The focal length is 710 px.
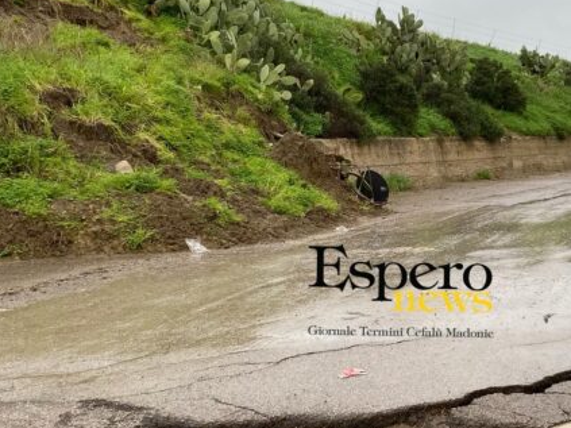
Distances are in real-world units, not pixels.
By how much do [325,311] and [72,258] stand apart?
3669mm

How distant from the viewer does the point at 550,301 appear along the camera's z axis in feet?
18.7

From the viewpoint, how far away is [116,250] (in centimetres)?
851

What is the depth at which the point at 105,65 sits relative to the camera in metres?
12.1

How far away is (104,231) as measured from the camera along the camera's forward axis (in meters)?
8.68

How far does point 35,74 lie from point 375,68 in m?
10.7

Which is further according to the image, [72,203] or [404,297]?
[72,203]

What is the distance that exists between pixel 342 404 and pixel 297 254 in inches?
195

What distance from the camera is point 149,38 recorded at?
1492cm

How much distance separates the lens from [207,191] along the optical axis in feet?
33.8

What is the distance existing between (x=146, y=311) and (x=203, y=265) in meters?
2.05

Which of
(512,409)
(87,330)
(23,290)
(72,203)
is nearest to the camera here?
(512,409)

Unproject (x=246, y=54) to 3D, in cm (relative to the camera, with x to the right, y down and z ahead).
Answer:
(-81, -339, 1532)

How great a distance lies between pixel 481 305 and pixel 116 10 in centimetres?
1214

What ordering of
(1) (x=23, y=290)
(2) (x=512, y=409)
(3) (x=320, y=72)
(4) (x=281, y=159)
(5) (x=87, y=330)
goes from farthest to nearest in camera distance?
1. (3) (x=320, y=72)
2. (4) (x=281, y=159)
3. (1) (x=23, y=290)
4. (5) (x=87, y=330)
5. (2) (x=512, y=409)

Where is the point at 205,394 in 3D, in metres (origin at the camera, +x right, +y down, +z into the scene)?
(-0.42, 0.96, 3.83)

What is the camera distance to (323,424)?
3436 mm

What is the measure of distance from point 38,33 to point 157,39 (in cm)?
258

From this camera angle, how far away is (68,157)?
31.8 feet

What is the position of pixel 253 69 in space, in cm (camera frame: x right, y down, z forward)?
(-65, -300, 1496)

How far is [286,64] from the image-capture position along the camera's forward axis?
1637 cm

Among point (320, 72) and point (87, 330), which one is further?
point (320, 72)
